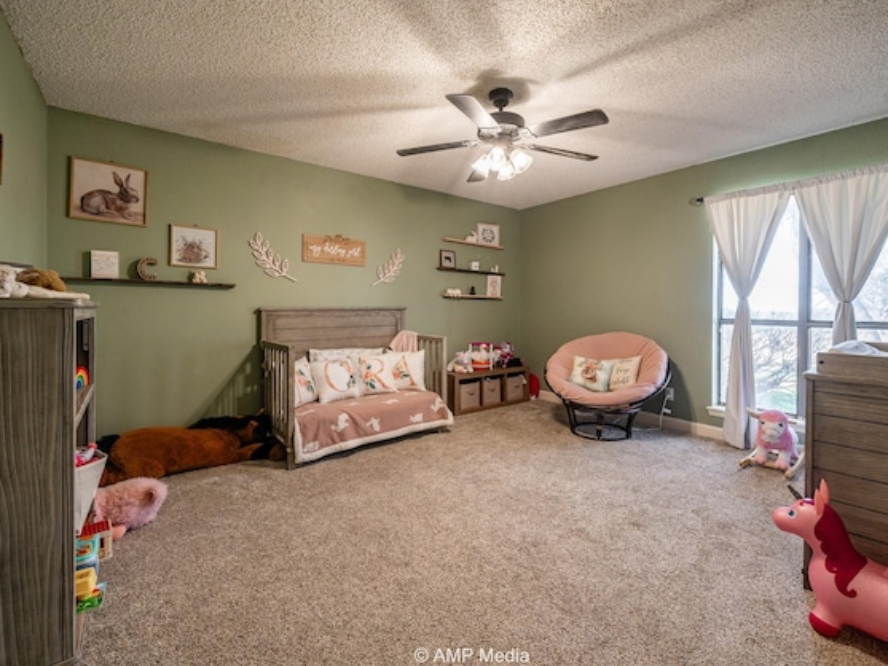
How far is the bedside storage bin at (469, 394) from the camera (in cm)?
437.9
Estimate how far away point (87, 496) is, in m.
1.578
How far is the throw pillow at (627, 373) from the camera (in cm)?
378.4
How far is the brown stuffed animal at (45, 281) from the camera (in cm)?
155.6
